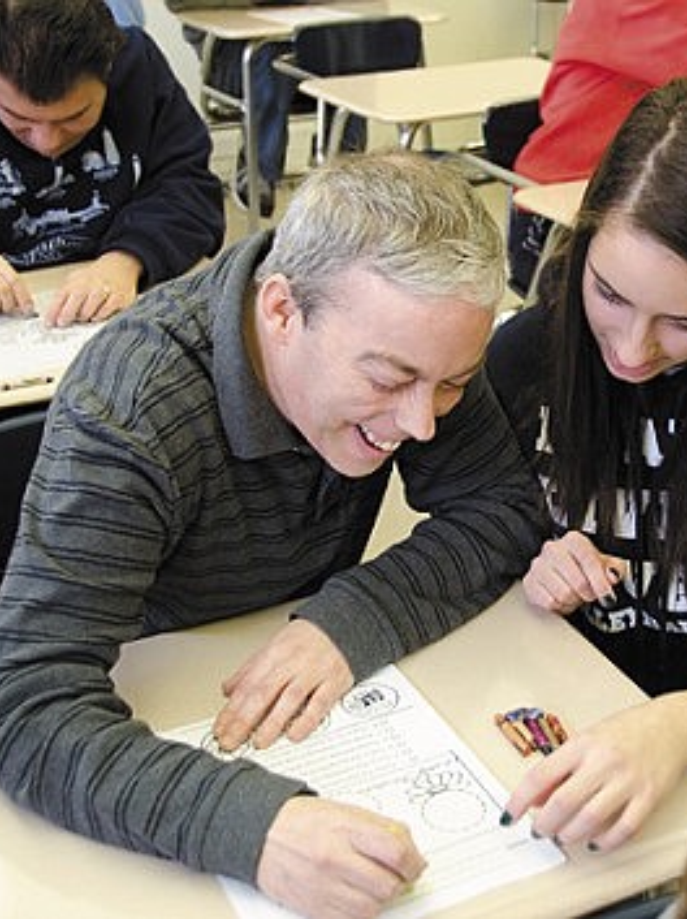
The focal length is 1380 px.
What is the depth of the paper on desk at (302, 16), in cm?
433.8
